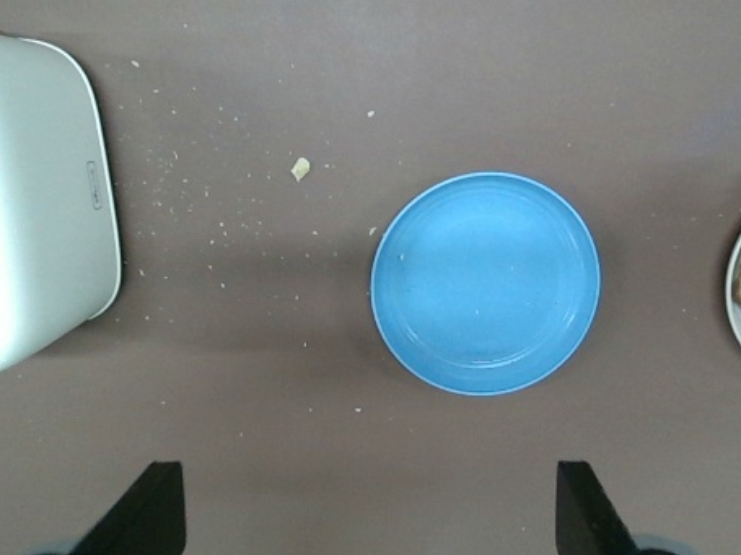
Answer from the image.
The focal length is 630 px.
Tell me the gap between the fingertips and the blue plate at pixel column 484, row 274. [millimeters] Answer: approx. 403 mm
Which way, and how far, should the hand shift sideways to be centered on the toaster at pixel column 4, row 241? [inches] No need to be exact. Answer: left: 9 in
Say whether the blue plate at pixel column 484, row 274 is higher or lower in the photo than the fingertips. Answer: higher
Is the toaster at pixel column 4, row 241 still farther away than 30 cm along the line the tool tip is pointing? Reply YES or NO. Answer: NO
